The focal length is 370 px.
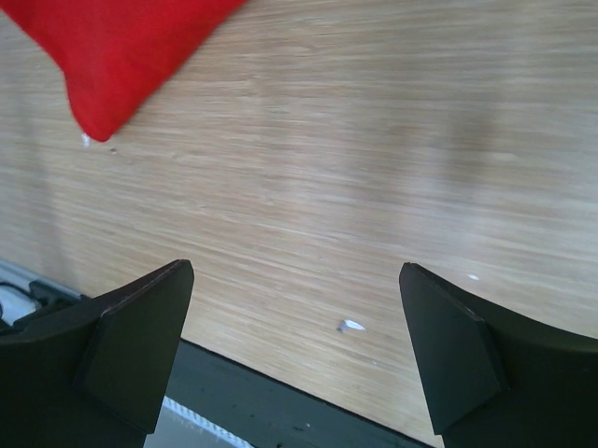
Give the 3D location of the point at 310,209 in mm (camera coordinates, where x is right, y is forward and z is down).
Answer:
(8, 284, -11)

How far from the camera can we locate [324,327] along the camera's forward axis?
315 mm

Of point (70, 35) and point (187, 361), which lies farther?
point (187, 361)

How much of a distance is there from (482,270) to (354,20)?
17.8 cm

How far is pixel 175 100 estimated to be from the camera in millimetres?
317

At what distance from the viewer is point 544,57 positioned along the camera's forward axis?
0.186 m

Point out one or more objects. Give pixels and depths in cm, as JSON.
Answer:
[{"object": "red t-shirt", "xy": [112, 56], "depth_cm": 30.1}]

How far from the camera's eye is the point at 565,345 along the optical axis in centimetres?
6.4

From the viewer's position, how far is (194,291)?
1.270 ft

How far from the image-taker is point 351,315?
297mm

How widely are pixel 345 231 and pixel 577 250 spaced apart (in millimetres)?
142

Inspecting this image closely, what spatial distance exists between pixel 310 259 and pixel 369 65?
151mm

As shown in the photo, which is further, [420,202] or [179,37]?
[179,37]

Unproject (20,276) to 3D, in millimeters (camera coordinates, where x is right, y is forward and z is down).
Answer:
(-465, 600, 88)

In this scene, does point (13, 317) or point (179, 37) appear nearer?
point (179, 37)

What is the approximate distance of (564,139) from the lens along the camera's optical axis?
0.630ft

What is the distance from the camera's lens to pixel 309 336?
327 millimetres

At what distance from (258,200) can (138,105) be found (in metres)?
0.149
